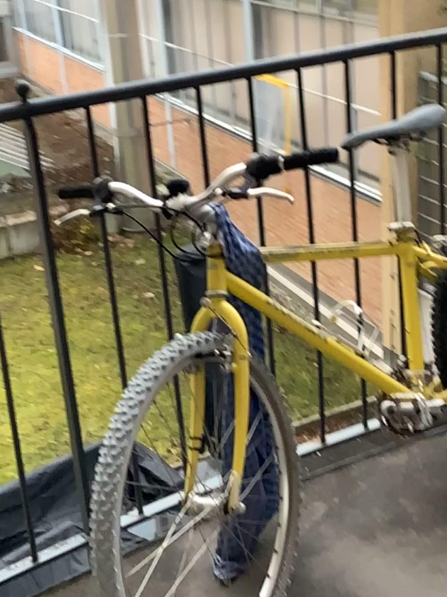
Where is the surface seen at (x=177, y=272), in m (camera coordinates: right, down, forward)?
(-0.09, -0.05, 2.01)

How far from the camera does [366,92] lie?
88.4 inches

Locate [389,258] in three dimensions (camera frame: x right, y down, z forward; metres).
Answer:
(0.37, -0.09, 2.20)

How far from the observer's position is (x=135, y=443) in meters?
2.35

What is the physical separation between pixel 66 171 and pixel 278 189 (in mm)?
444

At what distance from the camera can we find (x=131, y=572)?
199 centimetres

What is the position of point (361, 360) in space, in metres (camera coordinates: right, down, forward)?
(0.30, 0.13, 2.12)

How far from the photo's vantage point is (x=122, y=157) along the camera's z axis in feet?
6.53

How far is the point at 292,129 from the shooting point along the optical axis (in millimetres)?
2247

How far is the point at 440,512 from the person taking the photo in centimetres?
223

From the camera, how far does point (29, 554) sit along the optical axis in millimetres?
2070

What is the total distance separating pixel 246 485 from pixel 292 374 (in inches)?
10.1

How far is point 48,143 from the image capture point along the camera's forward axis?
1916 mm

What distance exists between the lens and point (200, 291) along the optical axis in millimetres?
1985
